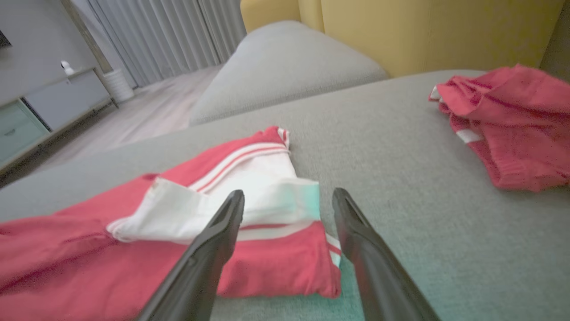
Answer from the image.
### What's the spatial distance between the spot at pixel (375, 77) and the spot at pixel (248, 215) in m?
0.533 m.

### Roughly how far is the spot at pixel (265, 282) from the spot at pixel (192, 59) in the actual scene in m?
3.867 m.

### The spot at pixel (375, 77) is how far from the camera in m?
0.537 m.

### Which has the lower depth value, the spot at pixel (360, 159) or the spot at pixel (484, 42)?
The spot at pixel (360, 159).

### If you measured from the camera, would the spot at pixel (196, 166) or the spot at pixel (265, 282) be closer?
The spot at pixel (265, 282).

### Ranking the spot at pixel (248, 215) and the spot at pixel (192, 59) by distance from the camera, which comes out farther?
The spot at pixel (192, 59).

